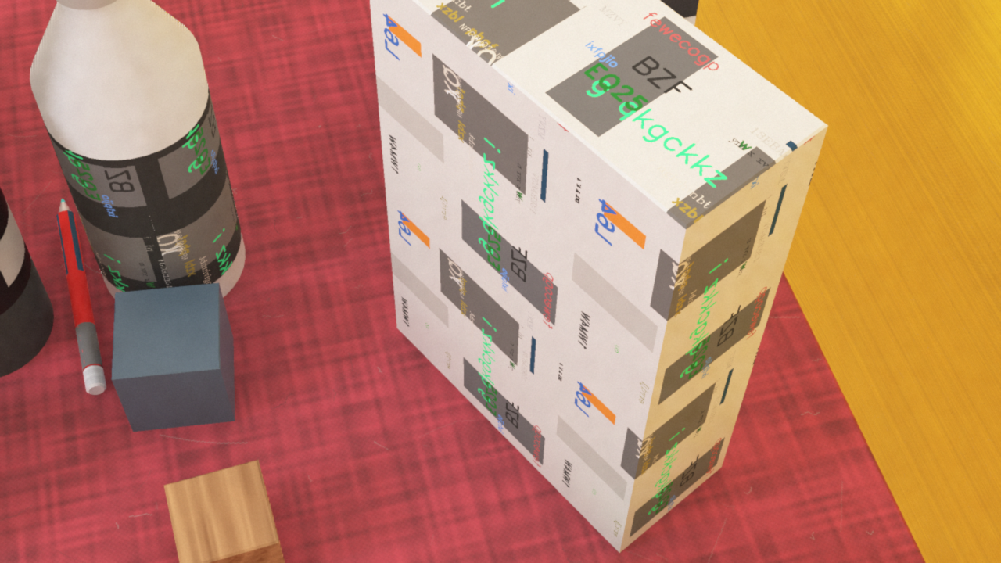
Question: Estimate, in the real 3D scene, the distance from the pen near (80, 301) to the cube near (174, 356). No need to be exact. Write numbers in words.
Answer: Eight centimetres

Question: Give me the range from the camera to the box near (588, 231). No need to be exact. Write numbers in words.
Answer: Forty-three centimetres

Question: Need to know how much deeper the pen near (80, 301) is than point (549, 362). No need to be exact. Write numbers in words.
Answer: Eleven centimetres

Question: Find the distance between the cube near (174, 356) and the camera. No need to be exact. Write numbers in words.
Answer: Fifty-seven centimetres

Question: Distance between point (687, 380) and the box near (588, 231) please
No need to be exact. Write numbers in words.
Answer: Eight centimetres

